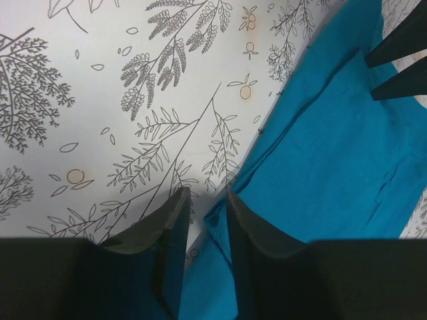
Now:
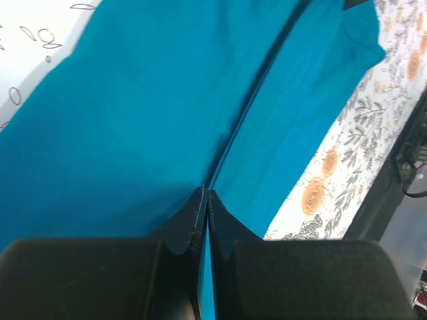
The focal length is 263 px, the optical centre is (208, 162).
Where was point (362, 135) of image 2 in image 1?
out of view
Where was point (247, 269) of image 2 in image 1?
on the gripper
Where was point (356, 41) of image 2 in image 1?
[421, 156]
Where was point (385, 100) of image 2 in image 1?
out of view
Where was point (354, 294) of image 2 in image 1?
on the gripper
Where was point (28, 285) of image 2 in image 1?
on the gripper
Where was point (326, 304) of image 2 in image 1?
on the gripper
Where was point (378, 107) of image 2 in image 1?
out of view
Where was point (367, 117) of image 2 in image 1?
out of view
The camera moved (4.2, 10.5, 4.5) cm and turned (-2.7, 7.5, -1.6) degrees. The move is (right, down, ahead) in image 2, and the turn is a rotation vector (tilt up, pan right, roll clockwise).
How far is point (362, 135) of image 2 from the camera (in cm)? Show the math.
Same point in image 1: out of view, so can't triangulate
Depth ~ 31.4 cm
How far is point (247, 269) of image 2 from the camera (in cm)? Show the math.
Same point in image 1: it moves with the camera, so can't triangulate
Depth ~ 3.1 cm
